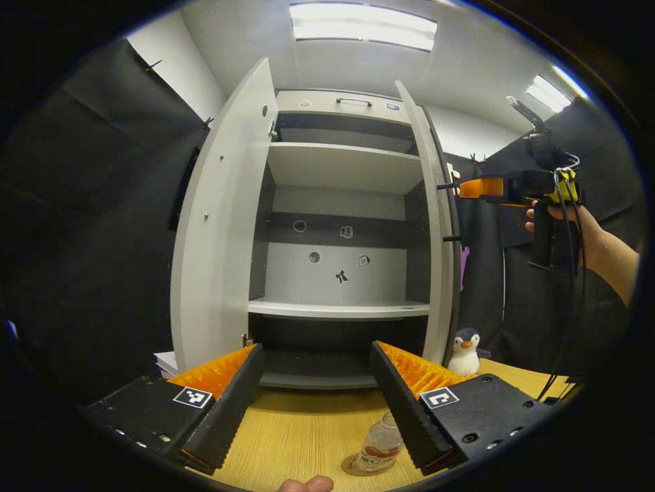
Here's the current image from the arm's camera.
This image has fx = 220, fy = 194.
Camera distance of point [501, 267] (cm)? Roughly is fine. 87 centimeters
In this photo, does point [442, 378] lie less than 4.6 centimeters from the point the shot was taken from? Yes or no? No
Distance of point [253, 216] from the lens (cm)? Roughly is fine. 40 centimeters
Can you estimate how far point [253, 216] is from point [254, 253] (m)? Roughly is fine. 0.14 meters
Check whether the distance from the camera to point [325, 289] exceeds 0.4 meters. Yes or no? Yes
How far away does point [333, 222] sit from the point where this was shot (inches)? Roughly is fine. 28 inches
